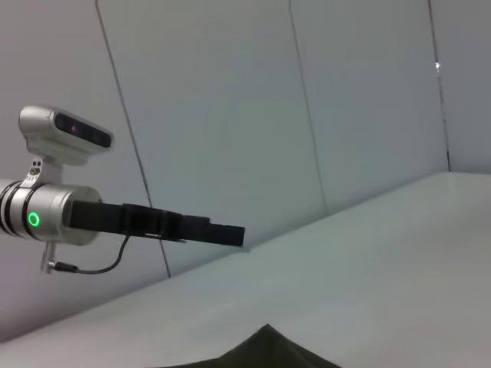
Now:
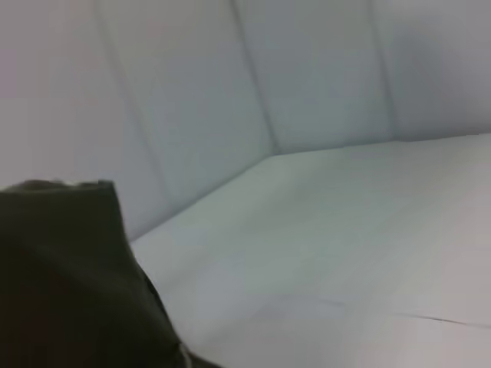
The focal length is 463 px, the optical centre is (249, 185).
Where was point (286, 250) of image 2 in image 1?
[466, 287]
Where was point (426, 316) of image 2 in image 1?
out of view
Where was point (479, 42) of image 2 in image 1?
out of view
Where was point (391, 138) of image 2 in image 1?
out of view
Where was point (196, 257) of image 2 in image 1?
[350, 269]
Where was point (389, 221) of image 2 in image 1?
out of view
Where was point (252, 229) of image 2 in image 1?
[419, 252]
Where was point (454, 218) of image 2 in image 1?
out of view
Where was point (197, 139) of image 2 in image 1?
[364, 140]
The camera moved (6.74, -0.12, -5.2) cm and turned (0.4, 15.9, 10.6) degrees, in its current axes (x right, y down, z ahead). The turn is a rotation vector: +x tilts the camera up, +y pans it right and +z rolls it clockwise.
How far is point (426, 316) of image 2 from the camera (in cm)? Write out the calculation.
Match in image 1: out of view, so can't triangulate
Depth by eye ≈ 46.1 cm
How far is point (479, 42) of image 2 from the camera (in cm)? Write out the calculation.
Match in image 1: out of view, so can't triangulate
Depth by eye ≈ 83.9 cm
